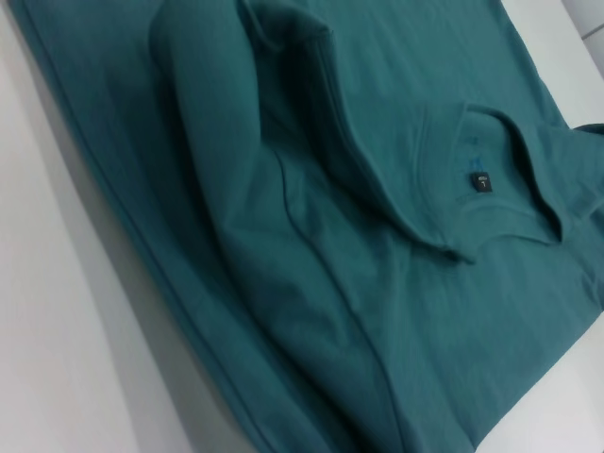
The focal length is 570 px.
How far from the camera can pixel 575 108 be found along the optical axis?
2.178 feet

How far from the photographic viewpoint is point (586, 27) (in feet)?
2.859

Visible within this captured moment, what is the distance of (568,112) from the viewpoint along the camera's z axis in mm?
637

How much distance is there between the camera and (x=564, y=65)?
708 millimetres

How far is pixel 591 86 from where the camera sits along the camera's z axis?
758mm

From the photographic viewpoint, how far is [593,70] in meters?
0.805

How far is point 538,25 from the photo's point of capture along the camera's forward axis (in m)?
0.700

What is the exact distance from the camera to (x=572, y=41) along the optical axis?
787mm
